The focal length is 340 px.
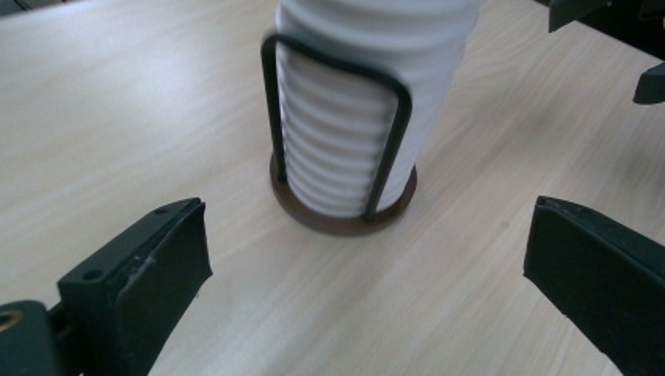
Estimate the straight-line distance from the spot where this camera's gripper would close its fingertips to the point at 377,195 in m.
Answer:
0.086

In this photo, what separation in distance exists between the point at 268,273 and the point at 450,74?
5.91 inches

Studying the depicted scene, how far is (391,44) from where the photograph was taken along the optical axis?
127 mm

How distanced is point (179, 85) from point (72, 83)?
84 millimetres

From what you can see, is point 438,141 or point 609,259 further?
point 438,141

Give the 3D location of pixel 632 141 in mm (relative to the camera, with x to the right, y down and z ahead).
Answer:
(299, -45, 333)

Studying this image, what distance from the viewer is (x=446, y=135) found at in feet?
0.981

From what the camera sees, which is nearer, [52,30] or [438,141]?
[438,141]

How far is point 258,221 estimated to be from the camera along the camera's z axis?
0.749 feet

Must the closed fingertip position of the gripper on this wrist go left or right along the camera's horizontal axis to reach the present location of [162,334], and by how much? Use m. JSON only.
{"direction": "left", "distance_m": 0.046}

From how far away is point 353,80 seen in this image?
0.139m

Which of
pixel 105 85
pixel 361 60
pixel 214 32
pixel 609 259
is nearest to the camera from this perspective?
pixel 609 259

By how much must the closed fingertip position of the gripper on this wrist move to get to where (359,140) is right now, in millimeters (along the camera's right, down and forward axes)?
(3, -30, 53)

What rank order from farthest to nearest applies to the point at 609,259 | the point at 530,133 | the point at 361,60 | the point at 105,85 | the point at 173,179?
1. the point at 530,133
2. the point at 105,85
3. the point at 173,179
4. the point at 361,60
5. the point at 609,259

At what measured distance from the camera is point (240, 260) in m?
0.211

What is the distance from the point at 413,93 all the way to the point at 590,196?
0.751ft

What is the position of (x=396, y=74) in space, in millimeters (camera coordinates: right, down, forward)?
(26, -45, 135)

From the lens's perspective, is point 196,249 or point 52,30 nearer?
point 196,249

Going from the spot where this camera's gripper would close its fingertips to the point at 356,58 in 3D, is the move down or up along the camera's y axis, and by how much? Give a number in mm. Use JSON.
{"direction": "up", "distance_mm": 57}

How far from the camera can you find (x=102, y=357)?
0.193ft

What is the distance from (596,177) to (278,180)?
27.5 centimetres

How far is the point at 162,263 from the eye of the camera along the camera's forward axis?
7.0 cm

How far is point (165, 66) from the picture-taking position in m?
0.307

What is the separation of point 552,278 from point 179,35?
14.69 inches

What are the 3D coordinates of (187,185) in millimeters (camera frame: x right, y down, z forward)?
(-101, -1, 237)

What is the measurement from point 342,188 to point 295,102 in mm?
60

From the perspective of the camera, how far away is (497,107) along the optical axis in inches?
13.14
